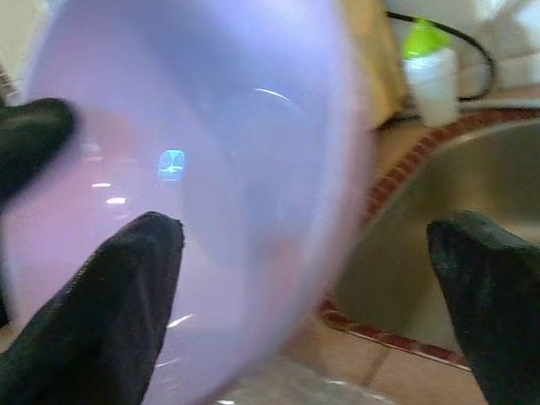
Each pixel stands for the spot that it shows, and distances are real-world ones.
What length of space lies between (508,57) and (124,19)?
44.7 centimetres

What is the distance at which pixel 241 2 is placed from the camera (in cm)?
12.0

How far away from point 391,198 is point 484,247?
0.29 m

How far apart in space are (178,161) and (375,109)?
0.33 m

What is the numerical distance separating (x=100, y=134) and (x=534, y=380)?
159 mm

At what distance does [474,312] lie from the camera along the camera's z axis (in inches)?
3.13

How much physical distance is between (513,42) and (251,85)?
0.42 meters

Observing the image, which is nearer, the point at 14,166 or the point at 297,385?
the point at 14,166

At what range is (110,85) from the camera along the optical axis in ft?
0.51

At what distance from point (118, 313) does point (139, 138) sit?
0.11 metres

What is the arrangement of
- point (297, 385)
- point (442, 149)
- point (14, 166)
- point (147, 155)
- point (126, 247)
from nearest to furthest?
point (126, 247) < point (14, 166) < point (147, 155) < point (297, 385) < point (442, 149)

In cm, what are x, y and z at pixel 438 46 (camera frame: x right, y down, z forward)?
(17.1, -15.8, 39.0)

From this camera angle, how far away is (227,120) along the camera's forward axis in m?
0.15

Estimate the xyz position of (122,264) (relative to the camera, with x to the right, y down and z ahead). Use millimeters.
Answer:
(-26, 11, 69)

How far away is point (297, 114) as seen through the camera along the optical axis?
0.13 metres

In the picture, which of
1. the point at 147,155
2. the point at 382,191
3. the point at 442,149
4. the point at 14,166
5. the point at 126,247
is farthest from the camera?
the point at 442,149

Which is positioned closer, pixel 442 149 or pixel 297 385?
pixel 297 385

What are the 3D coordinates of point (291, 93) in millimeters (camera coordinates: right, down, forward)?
(7, -37, 132)

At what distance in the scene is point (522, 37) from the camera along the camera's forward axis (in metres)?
0.42

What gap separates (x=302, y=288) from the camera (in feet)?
0.26

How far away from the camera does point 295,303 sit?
3.14 inches

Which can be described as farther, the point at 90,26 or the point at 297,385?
the point at 297,385

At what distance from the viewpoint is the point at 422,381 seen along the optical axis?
6.62 inches
